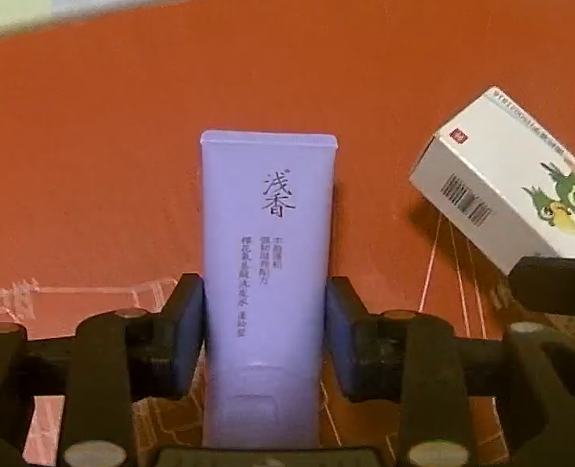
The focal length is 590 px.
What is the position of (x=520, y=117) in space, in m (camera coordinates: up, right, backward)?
(0.039, 0.082, -0.191)

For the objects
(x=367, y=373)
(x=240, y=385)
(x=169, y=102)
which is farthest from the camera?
(x=169, y=102)

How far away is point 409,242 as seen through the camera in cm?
22.9

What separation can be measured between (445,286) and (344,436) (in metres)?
0.070

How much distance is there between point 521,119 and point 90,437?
17.4cm

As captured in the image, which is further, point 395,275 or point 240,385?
point 395,275

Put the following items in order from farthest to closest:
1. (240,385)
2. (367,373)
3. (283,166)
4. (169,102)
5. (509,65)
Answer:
1. (509,65)
2. (169,102)
3. (283,166)
4. (240,385)
5. (367,373)

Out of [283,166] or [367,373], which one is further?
[283,166]

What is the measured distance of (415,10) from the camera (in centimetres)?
28.3

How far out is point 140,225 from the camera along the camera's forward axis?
21.9cm

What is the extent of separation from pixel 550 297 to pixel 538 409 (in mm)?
101

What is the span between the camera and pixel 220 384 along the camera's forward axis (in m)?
0.150

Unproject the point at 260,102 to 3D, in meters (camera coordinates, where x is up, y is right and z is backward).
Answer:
(0.056, -0.012, -0.248)

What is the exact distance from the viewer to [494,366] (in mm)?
97

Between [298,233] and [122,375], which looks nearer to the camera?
[122,375]

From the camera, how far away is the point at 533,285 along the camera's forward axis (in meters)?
0.170

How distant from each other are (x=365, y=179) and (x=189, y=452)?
0.184 meters

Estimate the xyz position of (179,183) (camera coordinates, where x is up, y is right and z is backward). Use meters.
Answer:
(0.020, -0.043, -0.229)

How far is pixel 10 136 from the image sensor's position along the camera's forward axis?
22.8 centimetres

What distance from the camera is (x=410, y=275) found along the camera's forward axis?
0.730 ft

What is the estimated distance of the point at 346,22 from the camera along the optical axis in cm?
27.4

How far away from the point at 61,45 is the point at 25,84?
1.07 inches

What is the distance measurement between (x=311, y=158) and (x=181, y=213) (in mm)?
70
